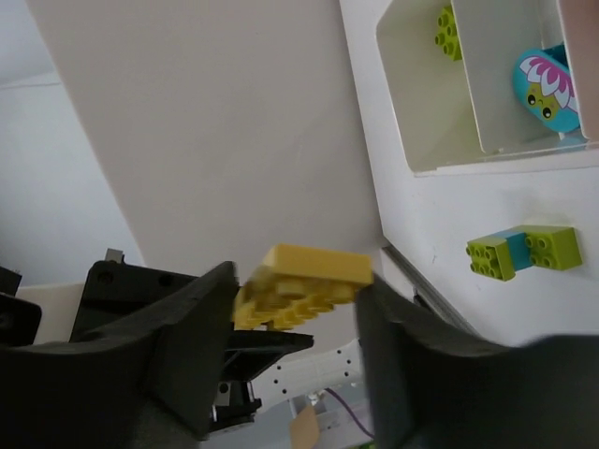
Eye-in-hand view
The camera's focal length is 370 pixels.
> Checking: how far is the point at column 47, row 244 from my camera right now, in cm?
Depth: 129.2 cm.
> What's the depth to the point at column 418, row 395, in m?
Maybe 0.064 m.
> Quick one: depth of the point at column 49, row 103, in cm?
Looks like 113.0 cm.
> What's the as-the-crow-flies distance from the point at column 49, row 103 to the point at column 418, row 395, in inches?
Looks like 55.4 in.
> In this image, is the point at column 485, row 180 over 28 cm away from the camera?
yes
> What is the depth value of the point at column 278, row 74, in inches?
I'd estimate 28.9 in.
